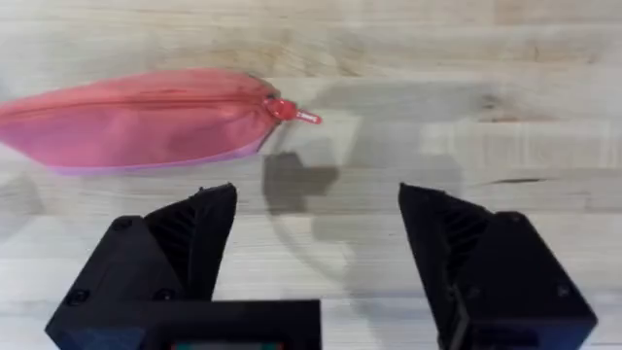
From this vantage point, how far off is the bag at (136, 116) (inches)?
10.9
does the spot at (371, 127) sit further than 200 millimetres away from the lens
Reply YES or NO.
YES
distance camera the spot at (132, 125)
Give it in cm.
28.0
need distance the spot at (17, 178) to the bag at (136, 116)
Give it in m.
0.192
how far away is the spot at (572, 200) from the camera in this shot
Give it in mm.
358
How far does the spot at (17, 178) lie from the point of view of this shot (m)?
0.362
